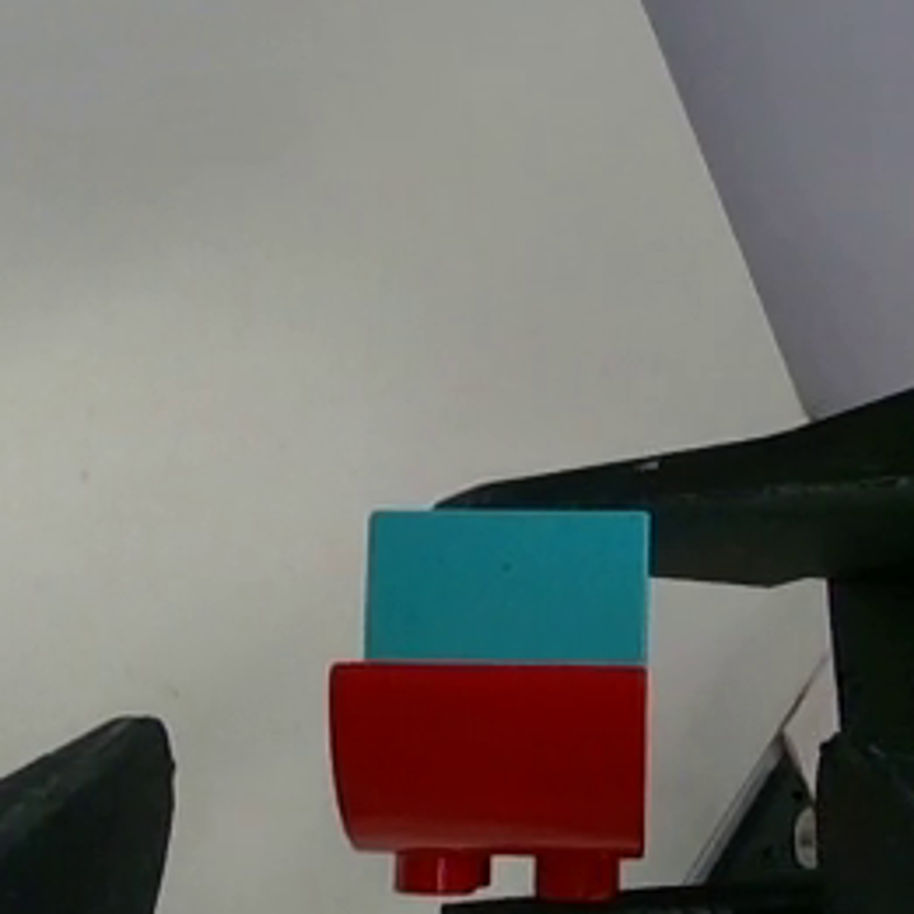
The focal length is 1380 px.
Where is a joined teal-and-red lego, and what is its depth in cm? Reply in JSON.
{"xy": [488, 730], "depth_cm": 14.4}
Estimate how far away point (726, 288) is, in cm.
66.9
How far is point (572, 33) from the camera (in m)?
0.589
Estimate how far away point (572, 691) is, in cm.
14.5
